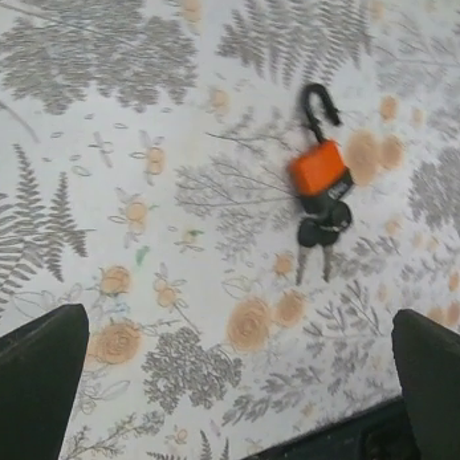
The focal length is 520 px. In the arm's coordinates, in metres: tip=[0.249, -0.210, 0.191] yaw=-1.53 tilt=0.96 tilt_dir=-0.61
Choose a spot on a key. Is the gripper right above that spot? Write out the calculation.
Key: at (308, 232)
Going straight down, the gripper lands at: (29, 251)
Error right in the picture ≈ 0.209 m
Error up in the picture ≈ -0.006 m, after correcting for the viewing angle (in raw pixels, the point is above the landing spot)
Picture right, in the arm's axes = (cos(yaw), sin(yaw)) = (cos(-1.53), sin(-1.53)) = (0.041, -0.999)
Picture up, in the arm's axes = (-sin(yaw), cos(yaw)) = (0.999, 0.041)
Move = error right * picture right + error up * picture up = 0.209 * (0.041, -0.999) + (-0.006) * (0.999, 0.041) = (0.003, -0.209) m
New position = tip + move = (0.249, -0.210) + (0.003, -0.209) = (0.252, -0.419) m
Length of the move = sqrt(0.003^2 + (-0.209)^2) = 0.209 m
Lined up (within 0.02 m)? 0.209 >= 0.02, so no
